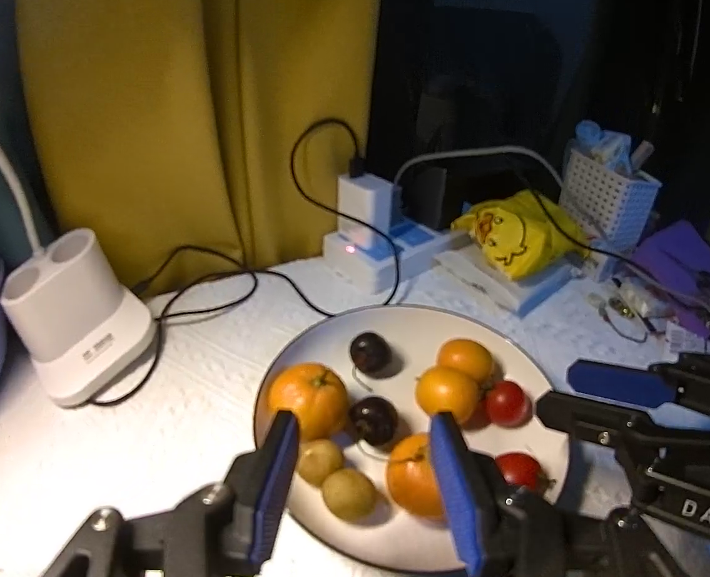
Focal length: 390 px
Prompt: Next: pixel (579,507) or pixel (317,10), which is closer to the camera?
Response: pixel (579,507)

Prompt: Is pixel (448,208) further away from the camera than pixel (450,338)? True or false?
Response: true

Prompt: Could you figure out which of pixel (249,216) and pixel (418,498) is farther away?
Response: pixel (249,216)

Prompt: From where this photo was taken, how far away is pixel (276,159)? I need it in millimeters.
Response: about 292 mm

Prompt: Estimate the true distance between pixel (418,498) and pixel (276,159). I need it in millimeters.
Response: about 259 mm

